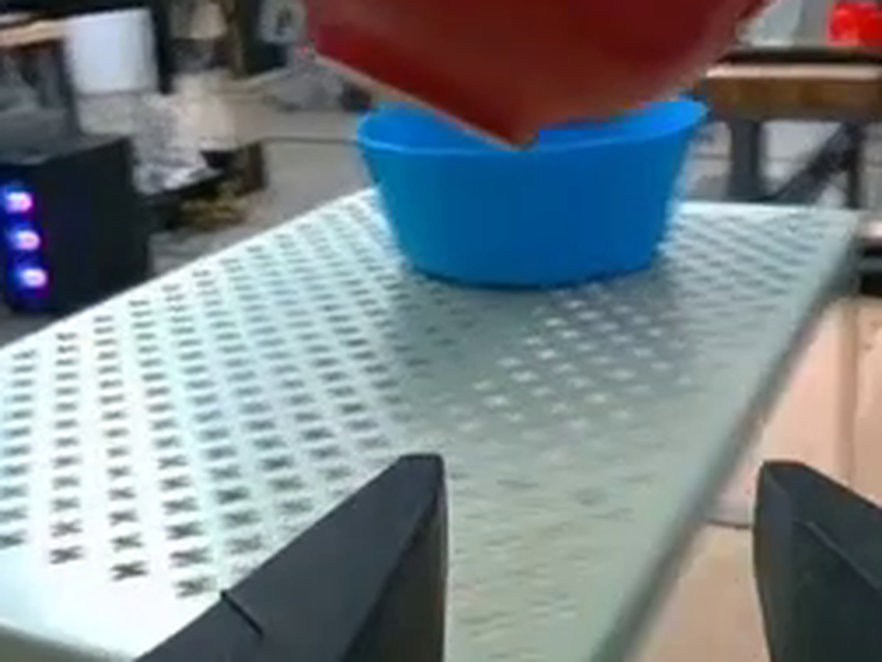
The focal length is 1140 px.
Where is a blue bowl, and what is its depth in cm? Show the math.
Position in the image: (537, 218)
Opposite edges: (384, 198), (674, 191)
Span in the image = sqrt((674 - 384)**2 + (198 - 191)**2) = 290 px
Physical span ~ 9.7 cm
Depth = focal length * physical span / span in the image = 1140 * 9.7 / 290 = 38.1 cm
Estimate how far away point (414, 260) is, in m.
0.39
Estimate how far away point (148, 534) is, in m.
0.23
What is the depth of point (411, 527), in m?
0.09
